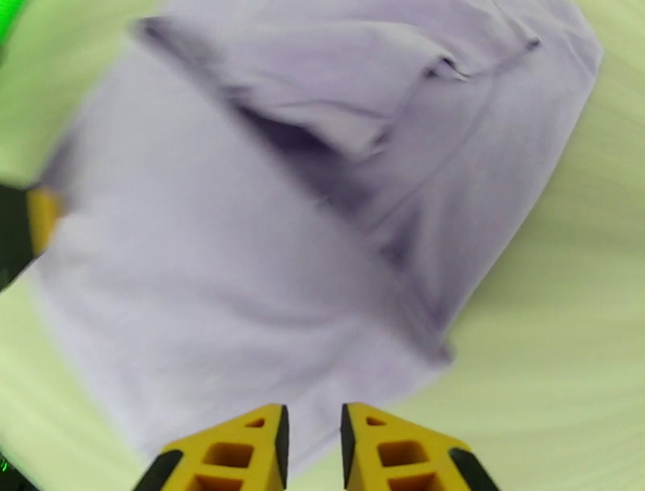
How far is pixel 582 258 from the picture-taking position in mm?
139

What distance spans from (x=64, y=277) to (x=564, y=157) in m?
0.319

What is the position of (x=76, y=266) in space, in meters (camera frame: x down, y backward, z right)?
(0.011, -0.178, -0.160)

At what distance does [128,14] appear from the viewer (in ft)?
0.564

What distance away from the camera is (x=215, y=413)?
16.8cm

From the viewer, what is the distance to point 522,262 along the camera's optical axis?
0.475 feet

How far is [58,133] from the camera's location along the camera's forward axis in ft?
0.593

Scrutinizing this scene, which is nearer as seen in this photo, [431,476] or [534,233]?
[431,476]

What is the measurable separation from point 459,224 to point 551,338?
3.28 inches

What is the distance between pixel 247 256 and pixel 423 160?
9.5cm

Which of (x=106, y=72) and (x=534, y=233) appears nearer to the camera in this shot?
(x=534, y=233)

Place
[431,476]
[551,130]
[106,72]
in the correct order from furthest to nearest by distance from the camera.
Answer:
[106,72], [551,130], [431,476]

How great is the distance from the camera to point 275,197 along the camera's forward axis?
16.0cm

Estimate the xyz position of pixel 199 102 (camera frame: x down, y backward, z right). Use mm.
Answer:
(-80, -164, -66)

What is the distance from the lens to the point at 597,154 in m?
0.135

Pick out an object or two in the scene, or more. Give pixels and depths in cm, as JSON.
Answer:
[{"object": "shirt", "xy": [242, 242], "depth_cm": 16.2}]

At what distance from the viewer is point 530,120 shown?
142mm

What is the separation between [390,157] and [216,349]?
129 mm
